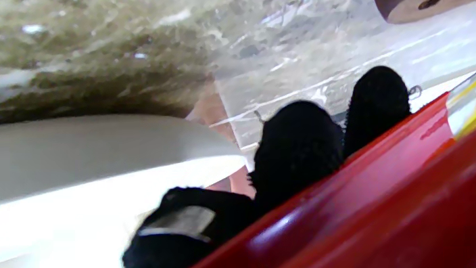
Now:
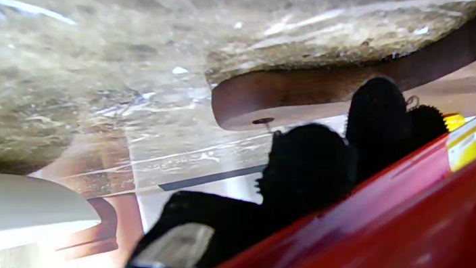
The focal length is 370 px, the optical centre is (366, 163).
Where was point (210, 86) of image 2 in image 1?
out of view
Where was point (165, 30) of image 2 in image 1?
out of view
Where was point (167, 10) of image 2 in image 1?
out of view
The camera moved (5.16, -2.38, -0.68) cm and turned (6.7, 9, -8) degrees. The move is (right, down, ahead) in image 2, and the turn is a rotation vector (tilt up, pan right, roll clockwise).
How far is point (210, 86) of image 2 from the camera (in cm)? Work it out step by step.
Same point in image 1: out of view, so can't triangulate
Estimated depth ≈ 14.5 cm
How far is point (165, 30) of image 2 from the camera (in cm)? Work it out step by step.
Same point in image 1: out of view, so can't triangulate
Estimated depth ≈ 9.5 cm
